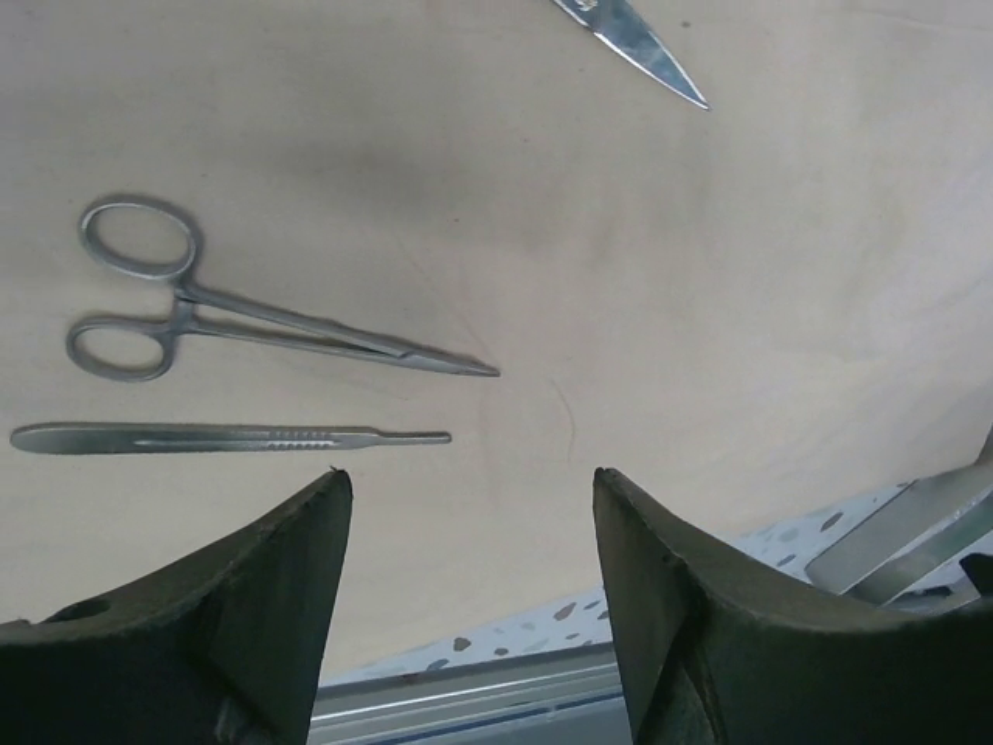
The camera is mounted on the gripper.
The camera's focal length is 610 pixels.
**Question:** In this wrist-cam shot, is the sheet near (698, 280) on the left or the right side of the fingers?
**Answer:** right

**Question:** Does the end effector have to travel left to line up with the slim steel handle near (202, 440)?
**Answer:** yes

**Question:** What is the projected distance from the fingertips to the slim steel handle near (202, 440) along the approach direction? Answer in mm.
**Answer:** approximately 36mm

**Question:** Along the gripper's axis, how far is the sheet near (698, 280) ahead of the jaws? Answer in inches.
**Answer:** approximately 3.5in

